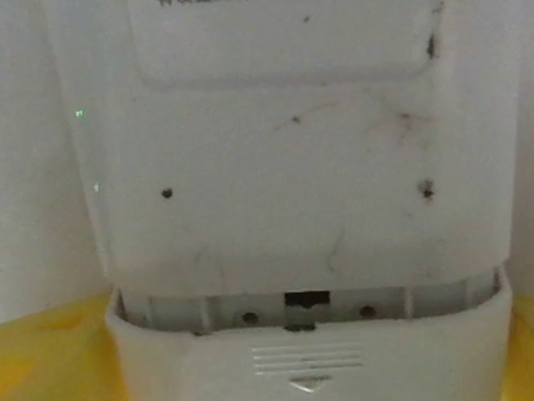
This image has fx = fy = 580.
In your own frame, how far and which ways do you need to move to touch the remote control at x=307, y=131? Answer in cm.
Approximately 0.2 centimetres to the left, 4.3 centimetres up and 1.4 centimetres back.

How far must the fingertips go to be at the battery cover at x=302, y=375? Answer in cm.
Approximately 2.1 centimetres.

